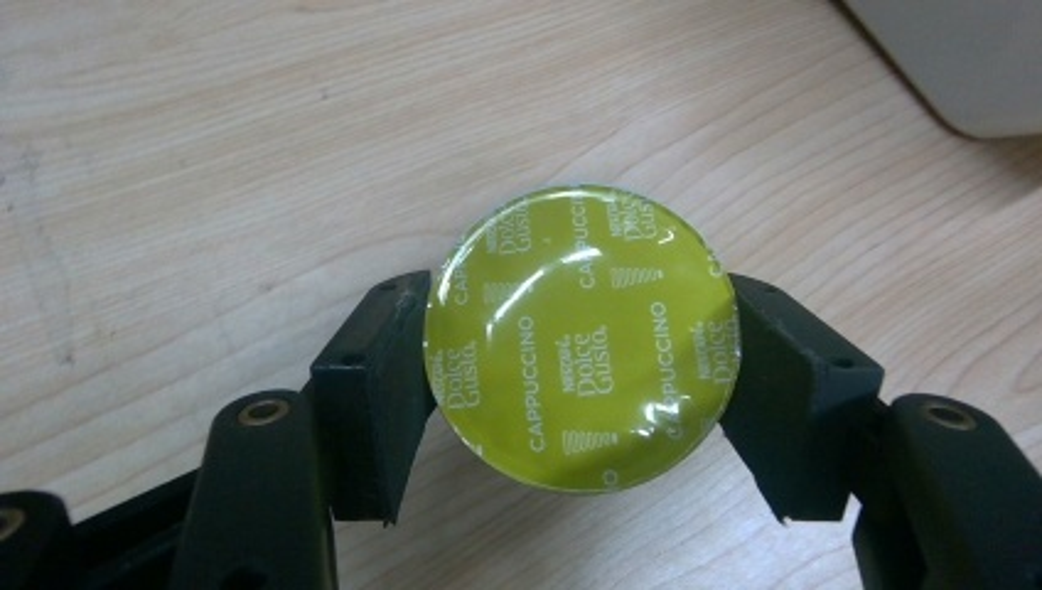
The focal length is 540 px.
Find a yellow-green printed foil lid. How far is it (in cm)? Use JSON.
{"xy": [581, 338], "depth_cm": 7.8}
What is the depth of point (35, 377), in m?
0.143
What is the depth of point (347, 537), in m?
0.135
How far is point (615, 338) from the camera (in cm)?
7.8
